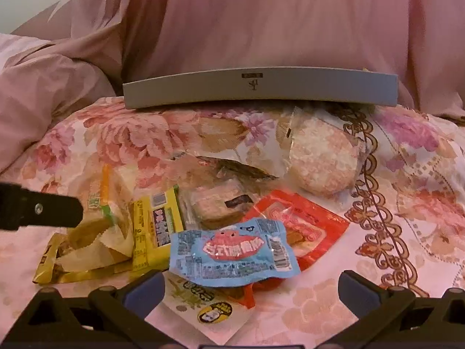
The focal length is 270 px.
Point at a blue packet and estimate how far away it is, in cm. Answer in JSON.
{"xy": [231, 253], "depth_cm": 18.9}
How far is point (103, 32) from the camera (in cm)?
41.8
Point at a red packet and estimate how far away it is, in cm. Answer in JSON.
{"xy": [301, 224], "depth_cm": 23.6}
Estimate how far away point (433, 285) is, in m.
0.174
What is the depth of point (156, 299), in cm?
10.5
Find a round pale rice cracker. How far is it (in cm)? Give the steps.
Position in the image: (322, 161)
Endpoints: (291, 146), (357, 171)
Apparent size = sqrt((357 - 291)^2 + (171 - 146)^2) = 71 px
Real size ≈ 7.3 cm
Depth = focal length * real size / apparent size = 270 * 7.3 / 71 = 27.8 cm
